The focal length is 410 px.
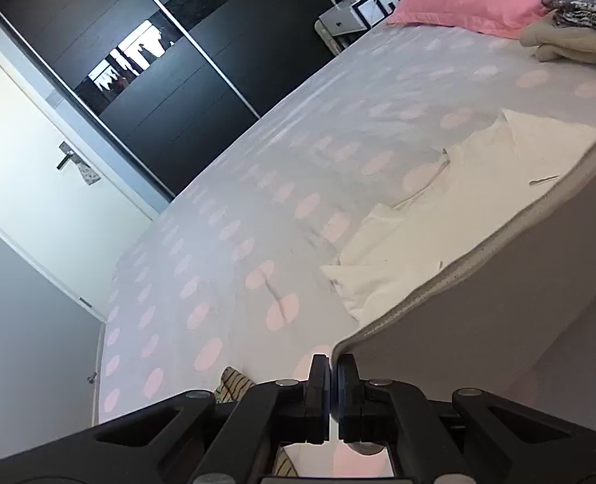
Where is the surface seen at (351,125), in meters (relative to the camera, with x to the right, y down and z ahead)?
(0.132, -0.296, 1.002)

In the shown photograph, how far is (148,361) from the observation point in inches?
33.15

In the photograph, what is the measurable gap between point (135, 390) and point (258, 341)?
371mm

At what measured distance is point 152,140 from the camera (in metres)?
2.375

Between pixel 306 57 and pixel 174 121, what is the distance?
0.923 m

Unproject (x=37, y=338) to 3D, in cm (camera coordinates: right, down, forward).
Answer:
(-148.2, 51.0, 191.8)

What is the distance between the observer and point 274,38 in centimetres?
236.9

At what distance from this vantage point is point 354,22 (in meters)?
1.806

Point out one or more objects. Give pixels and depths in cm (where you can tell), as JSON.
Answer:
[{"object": "white door", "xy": [20, 153], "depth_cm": 206.4}, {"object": "black sliding wardrobe", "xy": [158, 38], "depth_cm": 216.7}, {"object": "polka-dot bed", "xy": [278, 164], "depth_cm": 112.7}, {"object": "cream-white garment", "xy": [553, 252]}]

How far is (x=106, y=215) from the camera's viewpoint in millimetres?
2385

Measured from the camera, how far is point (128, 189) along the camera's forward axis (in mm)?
2374

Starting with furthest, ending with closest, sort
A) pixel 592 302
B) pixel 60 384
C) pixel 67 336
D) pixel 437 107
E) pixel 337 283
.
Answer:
pixel 67 336, pixel 60 384, pixel 437 107, pixel 337 283, pixel 592 302

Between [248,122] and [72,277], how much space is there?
153.1 cm

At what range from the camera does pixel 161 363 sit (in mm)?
800

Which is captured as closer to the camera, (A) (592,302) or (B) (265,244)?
(A) (592,302)

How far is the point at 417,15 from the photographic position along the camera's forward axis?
48.86 inches

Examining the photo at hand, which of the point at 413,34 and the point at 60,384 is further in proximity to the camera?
the point at 60,384

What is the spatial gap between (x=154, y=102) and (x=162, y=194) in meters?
0.594
